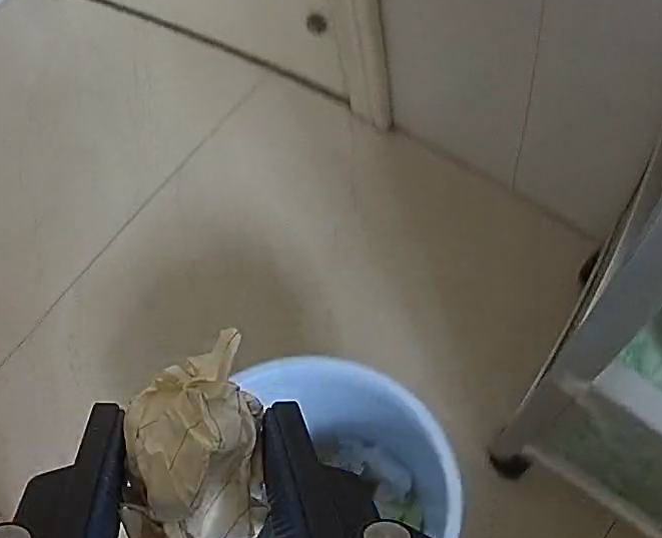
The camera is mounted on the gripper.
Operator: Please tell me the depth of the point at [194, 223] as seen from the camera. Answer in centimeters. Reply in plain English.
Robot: Depth: 88.6 cm.
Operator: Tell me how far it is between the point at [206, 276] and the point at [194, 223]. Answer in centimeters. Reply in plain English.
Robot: The distance is about 9.0 cm.
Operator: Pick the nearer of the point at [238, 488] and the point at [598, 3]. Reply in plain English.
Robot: The closer one is the point at [238, 488].
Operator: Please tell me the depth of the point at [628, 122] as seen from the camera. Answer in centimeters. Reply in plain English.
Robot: Around 59.0 cm.
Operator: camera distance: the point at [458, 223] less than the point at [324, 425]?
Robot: no
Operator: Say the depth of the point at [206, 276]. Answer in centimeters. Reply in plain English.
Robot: Around 84.6 cm.
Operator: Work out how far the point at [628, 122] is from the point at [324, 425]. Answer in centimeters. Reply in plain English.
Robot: Looks like 44.6 cm.
